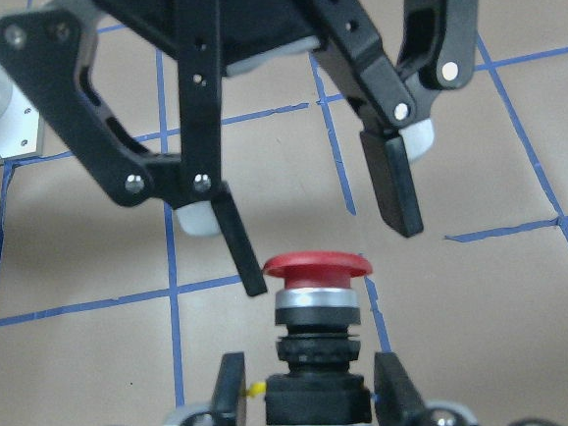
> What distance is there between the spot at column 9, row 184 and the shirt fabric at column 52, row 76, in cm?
I don't see the shirt fabric anywhere in the frame.
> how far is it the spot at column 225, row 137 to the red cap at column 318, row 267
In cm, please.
Approximately 52.6 cm.
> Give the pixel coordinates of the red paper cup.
No red paper cup in view, so I can't say.
